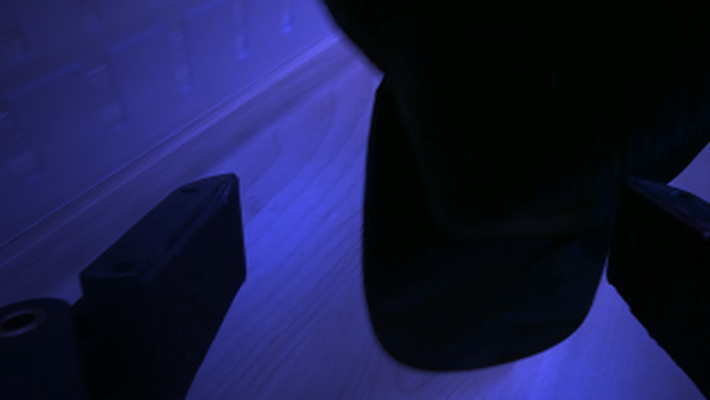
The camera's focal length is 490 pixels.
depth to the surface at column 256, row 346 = 7.9 inches
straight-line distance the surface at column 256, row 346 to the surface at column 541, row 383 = 4.9 inches
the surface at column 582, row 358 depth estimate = 8.8 inches
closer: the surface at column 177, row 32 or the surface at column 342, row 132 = the surface at column 177, row 32
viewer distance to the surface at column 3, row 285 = 7.8 inches
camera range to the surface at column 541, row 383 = 8.4 inches
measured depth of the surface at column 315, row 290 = 8.7 inches
